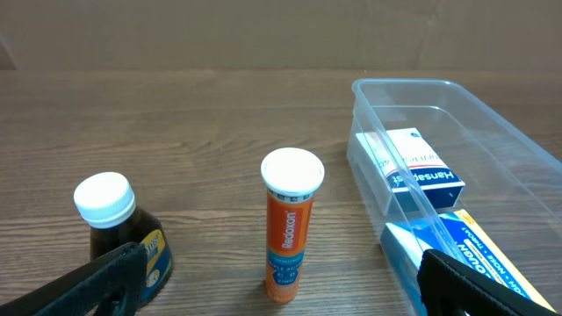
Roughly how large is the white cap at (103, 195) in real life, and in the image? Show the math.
Physical size ≈ 3.4 cm
Endpoints: (93, 175), (117, 224)
Apparent size = √((117 - 93)² + (224 - 175)²) = 55 px
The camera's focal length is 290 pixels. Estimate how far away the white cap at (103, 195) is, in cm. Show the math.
Distance from the camera = focal length × physical size / apparent size = 290 × 3.4 / 55 = 17.9 cm
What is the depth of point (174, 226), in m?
0.280
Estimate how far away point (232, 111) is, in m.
0.454
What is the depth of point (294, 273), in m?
0.196
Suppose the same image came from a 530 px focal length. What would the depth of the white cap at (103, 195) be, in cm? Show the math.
Distance from the camera = focal length × physical size / apparent size = 530 × 3.4 / 55 = 32.8 cm
